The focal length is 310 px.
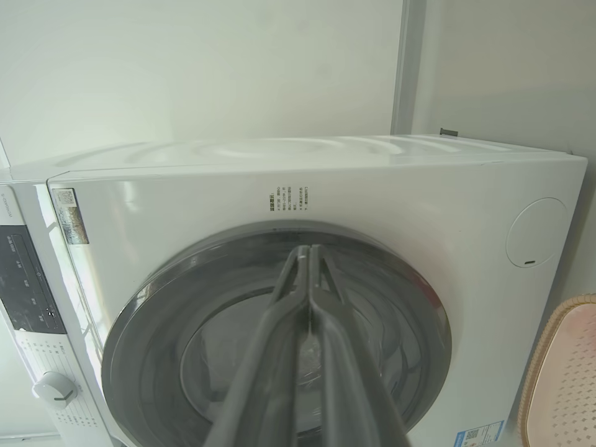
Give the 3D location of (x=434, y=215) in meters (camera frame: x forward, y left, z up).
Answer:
(0.420, -0.194, 0.012)

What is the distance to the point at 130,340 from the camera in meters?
0.41

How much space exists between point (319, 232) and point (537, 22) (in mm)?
567

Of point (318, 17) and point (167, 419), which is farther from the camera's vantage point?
point (318, 17)

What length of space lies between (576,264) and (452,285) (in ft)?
0.72

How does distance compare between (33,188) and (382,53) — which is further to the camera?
(382,53)

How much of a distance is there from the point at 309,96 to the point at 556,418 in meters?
0.92

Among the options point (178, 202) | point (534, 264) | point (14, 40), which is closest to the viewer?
point (178, 202)

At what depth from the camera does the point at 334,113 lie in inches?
37.51

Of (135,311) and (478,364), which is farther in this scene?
(478,364)

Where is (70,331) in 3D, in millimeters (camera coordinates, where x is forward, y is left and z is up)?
(469, 345, -164)

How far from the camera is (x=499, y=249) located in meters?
0.45

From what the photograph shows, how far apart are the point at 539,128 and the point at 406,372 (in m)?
0.50

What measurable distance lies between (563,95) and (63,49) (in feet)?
3.65

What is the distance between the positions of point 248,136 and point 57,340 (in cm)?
68.4

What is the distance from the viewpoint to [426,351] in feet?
1.47

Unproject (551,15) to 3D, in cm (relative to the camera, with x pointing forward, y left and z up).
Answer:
(49.1, -43.0, 35.6)

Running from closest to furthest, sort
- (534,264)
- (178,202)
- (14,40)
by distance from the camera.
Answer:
(178,202) < (534,264) < (14,40)

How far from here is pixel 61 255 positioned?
416 millimetres

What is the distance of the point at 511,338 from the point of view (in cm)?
50.5

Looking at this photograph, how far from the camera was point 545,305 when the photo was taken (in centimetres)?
51.5

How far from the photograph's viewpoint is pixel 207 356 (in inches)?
18.61

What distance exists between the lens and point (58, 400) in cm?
49.9
